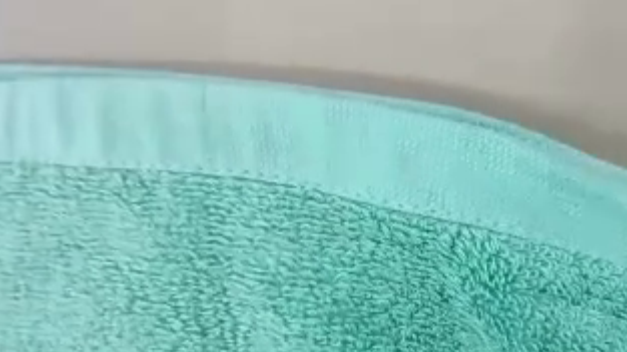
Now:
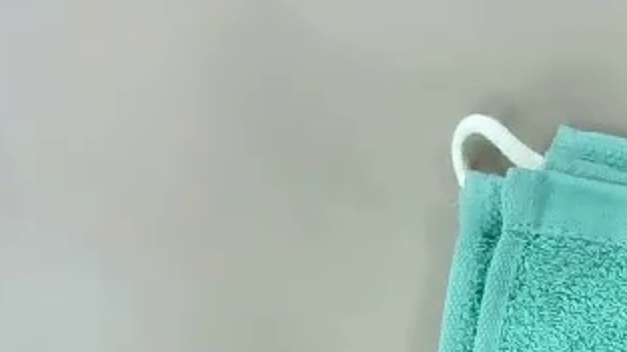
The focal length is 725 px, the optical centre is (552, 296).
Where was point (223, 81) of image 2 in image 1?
out of view
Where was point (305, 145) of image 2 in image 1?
out of view
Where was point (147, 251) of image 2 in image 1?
out of view
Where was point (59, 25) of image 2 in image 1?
out of view
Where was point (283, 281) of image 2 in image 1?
out of view
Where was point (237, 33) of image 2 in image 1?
out of view
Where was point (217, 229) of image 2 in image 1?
out of view
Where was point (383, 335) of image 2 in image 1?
out of view
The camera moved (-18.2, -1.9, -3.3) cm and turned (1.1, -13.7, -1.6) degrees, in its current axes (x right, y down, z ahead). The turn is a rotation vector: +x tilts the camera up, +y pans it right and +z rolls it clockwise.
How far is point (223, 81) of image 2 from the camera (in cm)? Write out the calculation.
In image 1: out of view, so can't triangulate
Depth by eye ≈ 22.0 cm
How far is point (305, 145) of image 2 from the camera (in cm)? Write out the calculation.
In image 1: out of view, so can't triangulate
Depth by eye ≈ 22.1 cm
